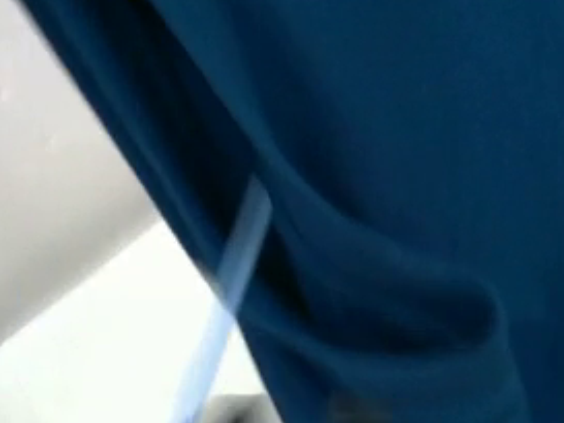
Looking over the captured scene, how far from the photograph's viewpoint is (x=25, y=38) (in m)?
0.741

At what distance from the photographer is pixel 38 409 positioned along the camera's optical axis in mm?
646

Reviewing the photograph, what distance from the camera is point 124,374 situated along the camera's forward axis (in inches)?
24.97

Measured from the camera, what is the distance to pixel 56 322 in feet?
2.430

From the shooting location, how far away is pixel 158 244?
77.6cm

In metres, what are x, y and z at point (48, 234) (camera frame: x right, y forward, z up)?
(-0.225, 0.807, -0.024)

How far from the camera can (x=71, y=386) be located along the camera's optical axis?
2.134 feet

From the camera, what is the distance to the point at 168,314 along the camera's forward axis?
2.216 ft

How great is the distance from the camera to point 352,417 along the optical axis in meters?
0.125

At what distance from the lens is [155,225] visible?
2.641 feet
